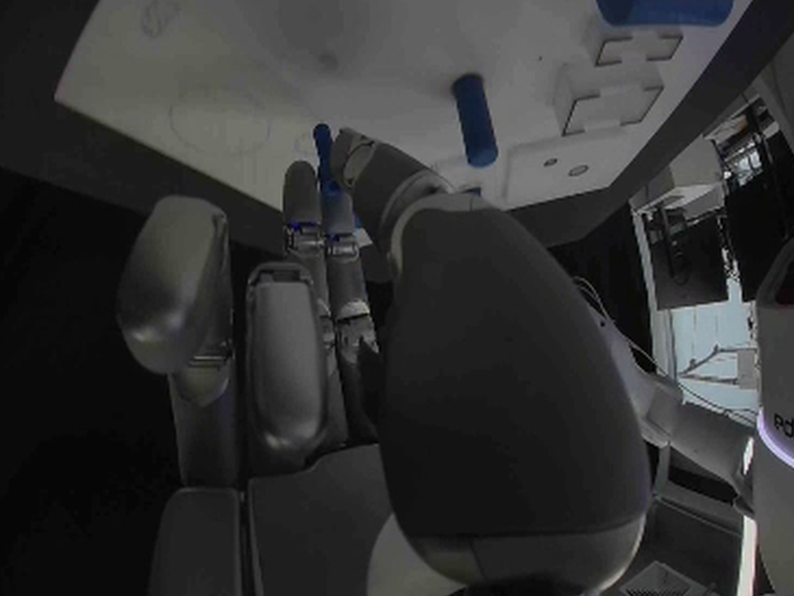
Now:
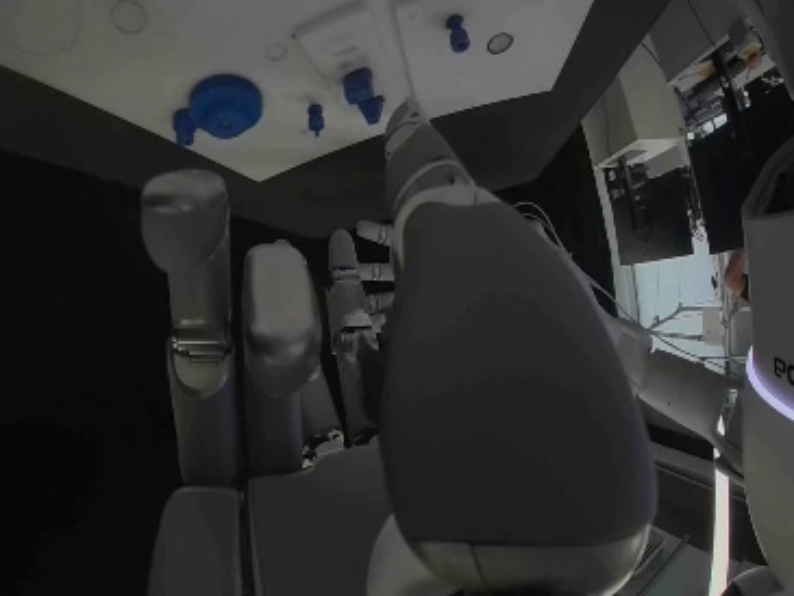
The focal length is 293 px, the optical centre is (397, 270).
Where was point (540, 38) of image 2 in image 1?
[608, 162]
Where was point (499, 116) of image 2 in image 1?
[564, 205]
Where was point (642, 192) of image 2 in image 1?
[679, 238]
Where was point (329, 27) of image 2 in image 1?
[463, 165]
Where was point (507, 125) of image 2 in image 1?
[569, 209]
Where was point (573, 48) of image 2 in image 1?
[631, 163]
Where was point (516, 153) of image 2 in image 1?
[571, 225]
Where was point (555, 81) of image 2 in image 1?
[613, 181]
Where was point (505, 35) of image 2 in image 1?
[584, 166]
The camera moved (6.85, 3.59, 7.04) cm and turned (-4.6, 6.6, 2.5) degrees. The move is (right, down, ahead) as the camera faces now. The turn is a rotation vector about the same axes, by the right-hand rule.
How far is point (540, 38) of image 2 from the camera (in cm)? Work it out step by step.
In image 1: (608, 162)
Lens distortion: too large to triangulate
Estimated depth: about 20.2 cm
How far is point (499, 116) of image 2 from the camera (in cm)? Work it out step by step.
In image 1: (564, 205)
Lens distortion: too large to triangulate
Estimated depth: about 33.6 cm
